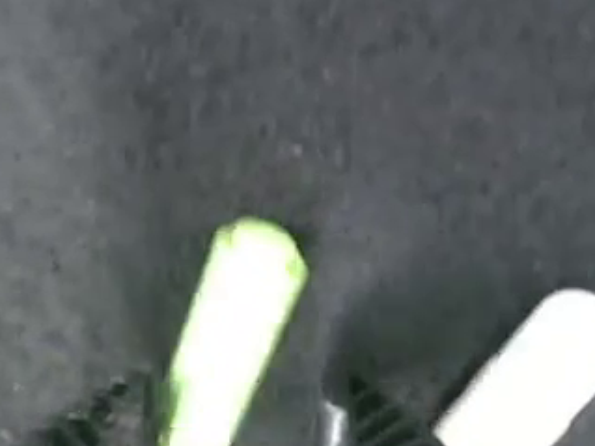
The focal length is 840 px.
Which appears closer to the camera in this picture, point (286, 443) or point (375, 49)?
point (375, 49)

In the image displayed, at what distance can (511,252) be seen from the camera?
11.9 cm

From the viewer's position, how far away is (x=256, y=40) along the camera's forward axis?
0.104m

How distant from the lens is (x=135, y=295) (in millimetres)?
120

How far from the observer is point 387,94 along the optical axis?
0.108m

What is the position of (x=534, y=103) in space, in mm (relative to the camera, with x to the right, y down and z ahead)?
(29, -15, 110)

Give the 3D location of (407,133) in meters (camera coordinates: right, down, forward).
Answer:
(0.014, -0.011, 0.110)

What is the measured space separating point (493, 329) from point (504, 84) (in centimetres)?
3.6

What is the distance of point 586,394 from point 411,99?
5.1 cm

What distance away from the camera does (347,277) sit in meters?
0.120

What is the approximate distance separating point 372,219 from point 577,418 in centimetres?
4.8

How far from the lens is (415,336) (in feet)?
0.410

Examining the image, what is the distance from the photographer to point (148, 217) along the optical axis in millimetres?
115

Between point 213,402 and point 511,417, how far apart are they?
4.3cm

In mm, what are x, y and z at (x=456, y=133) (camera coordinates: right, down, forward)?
(20, -11, 111)

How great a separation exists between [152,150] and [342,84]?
0.084ft

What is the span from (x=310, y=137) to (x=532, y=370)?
46mm

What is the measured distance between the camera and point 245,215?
115mm

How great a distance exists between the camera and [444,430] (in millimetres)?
129
